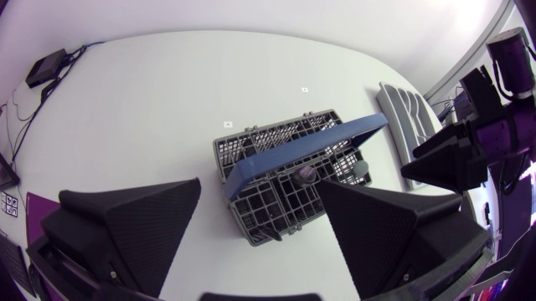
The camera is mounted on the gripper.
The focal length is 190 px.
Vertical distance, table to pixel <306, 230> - 0 millimetres.
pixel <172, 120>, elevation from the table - 0 millimetres.
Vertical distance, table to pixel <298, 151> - 214 millimetres.
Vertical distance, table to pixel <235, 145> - 113 millimetres.
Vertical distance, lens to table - 351 millimetres.
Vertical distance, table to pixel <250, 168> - 208 millimetres.
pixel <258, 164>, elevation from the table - 209 millimetres.
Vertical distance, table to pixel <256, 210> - 121 millimetres.
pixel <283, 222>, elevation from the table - 116 millimetres.
